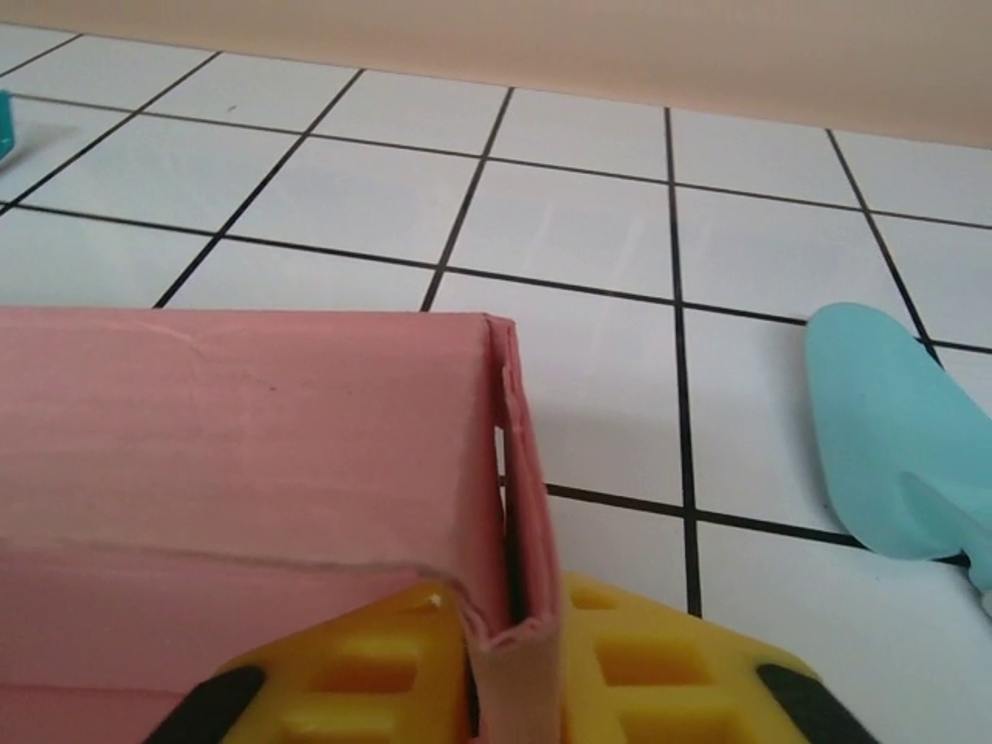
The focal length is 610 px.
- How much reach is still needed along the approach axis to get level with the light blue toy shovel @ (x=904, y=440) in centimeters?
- 9.3 cm
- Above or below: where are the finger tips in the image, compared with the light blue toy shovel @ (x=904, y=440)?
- below
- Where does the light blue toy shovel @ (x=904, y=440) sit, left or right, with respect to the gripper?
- right
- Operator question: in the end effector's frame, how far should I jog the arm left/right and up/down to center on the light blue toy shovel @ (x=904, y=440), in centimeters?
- 12.5 cm right / 2.9 cm down
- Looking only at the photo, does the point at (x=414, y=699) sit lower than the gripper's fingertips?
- yes
